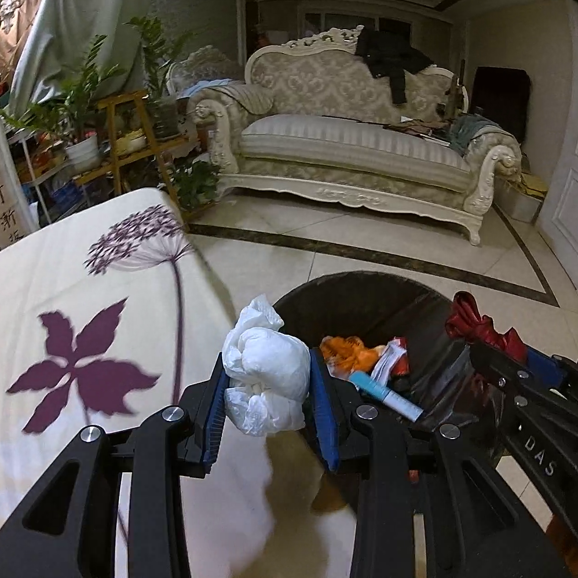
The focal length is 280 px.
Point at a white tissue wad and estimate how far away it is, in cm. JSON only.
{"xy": [266, 364], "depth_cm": 9.4}
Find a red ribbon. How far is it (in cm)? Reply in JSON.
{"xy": [467, 325], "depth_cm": 14.1}
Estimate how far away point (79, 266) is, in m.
0.240
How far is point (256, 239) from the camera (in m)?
1.353
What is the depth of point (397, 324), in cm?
34.0
